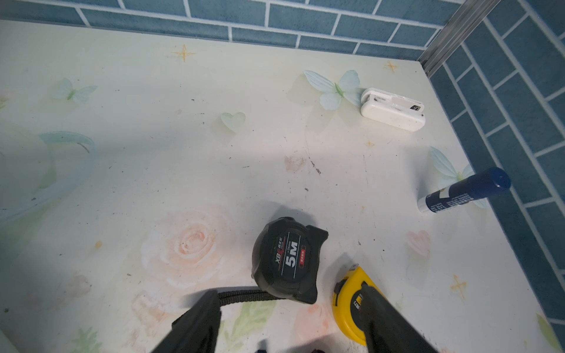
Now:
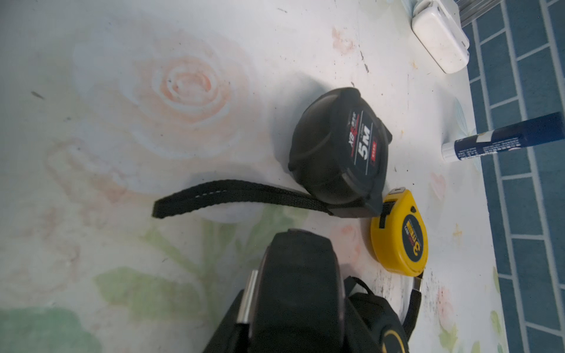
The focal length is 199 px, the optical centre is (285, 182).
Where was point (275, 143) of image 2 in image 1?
[247, 258]
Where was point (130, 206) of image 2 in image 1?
[166, 321]
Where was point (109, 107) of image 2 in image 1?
[156, 269]
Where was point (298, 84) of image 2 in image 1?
[261, 210]
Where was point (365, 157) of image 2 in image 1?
[292, 265]
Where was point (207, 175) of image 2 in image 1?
[205, 292]
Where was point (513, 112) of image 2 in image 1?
[508, 138]
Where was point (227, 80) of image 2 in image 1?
[213, 229]
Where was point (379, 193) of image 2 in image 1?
[310, 287]
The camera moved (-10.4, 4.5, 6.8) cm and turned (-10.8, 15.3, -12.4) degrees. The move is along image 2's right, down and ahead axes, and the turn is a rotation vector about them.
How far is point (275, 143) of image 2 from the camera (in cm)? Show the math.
Match in image 1: (247, 258)
Lens distortion: small, but non-square pixels can throw off triangulation
Depth by eye ≈ 14.0 cm
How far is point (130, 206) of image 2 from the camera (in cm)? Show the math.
Match in image 1: (166, 321)
Lens distortion: small, but non-square pixels can throw off triangulation
Depth by eye ≈ 9.6 cm
